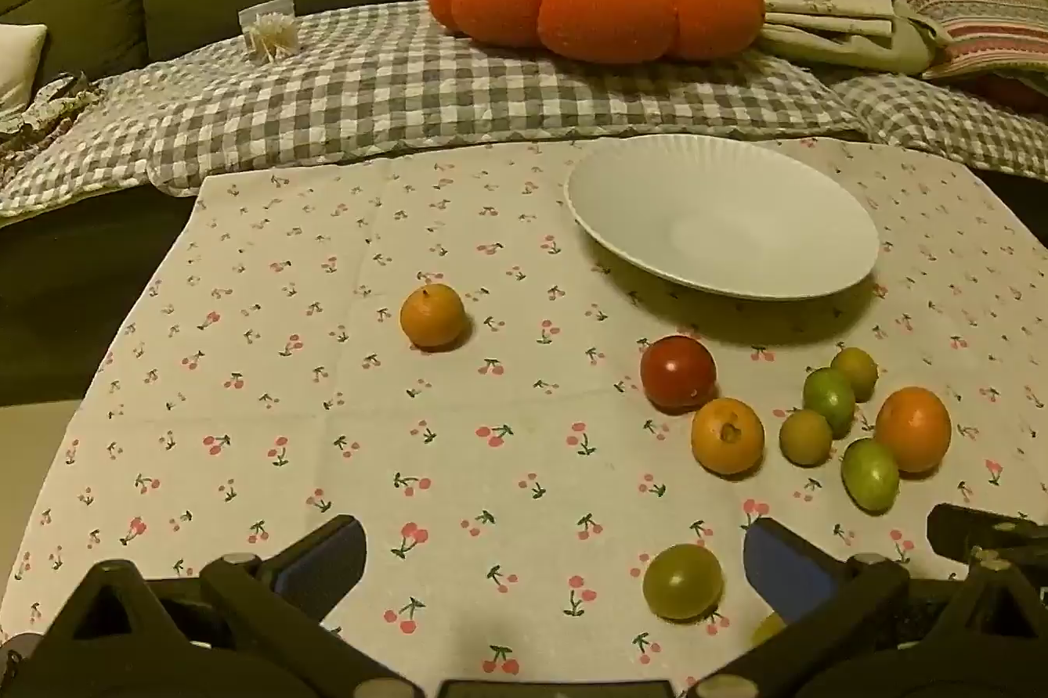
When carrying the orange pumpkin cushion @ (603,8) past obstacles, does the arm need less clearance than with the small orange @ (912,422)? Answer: no
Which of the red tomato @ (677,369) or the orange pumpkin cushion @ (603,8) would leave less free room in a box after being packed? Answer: the orange pumpkin cushion
